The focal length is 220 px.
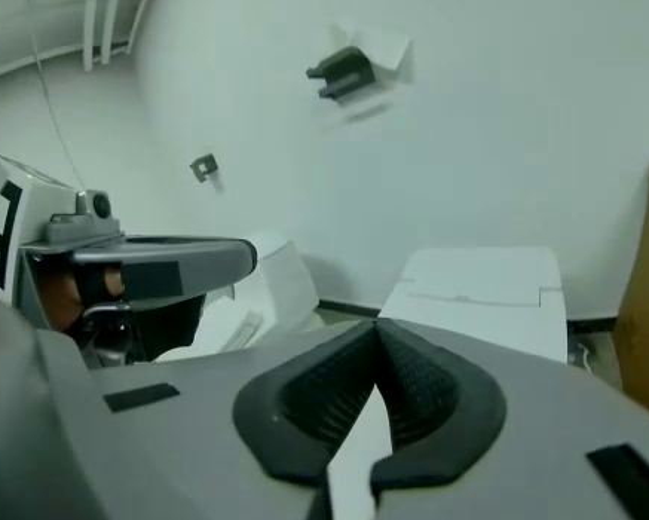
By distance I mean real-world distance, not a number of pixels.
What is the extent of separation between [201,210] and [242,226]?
2.007 ft

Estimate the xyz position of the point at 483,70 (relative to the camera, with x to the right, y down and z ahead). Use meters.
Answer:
(0.359, -0.439, 0.320)

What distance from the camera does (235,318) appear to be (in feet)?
2.787

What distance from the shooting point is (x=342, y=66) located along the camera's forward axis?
49.2cm

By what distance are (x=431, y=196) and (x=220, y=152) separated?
1160mm

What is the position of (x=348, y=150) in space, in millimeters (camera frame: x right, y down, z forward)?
(69, -363, 694)

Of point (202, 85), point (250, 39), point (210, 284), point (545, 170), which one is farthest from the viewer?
point (202, 85)

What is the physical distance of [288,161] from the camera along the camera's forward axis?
887 millimetres

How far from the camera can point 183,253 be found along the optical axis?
105mm

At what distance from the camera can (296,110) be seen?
729 millimetres

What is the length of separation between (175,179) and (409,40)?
212.1 cm

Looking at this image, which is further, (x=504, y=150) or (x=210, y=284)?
(x=504, y=150)

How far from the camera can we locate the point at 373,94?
529 mm

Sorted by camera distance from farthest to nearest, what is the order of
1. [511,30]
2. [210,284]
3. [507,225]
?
[507,225] → [511,30] → [210,284]

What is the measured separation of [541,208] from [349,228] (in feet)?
2.211

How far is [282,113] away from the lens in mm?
772

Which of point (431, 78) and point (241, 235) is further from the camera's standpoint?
point (241, 235)

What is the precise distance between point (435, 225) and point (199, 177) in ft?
4.517

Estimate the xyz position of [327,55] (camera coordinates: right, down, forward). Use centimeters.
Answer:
(-2.3, -55.5, 47.1)

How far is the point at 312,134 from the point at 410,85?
1.311 ft

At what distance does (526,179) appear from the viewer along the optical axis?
1.326ft

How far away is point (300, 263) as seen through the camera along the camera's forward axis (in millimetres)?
941

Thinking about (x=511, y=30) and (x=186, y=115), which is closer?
(x=511, y=30)
